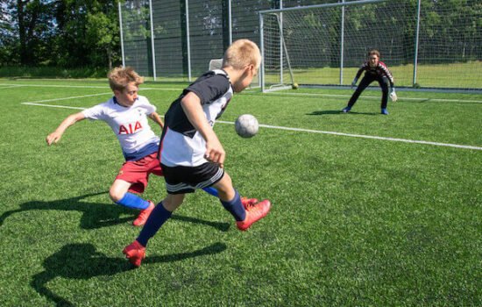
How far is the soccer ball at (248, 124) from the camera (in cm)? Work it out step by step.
Endpoints: (234, 126), (259, 126)
Real size: about 21.3 cm
Size in pixels = 259 - 234 = 25 px
Focal length: about 350 px
Depth = focal length * real size / size in pixels = 350 * 21.3 / 25 = 298.2 cm
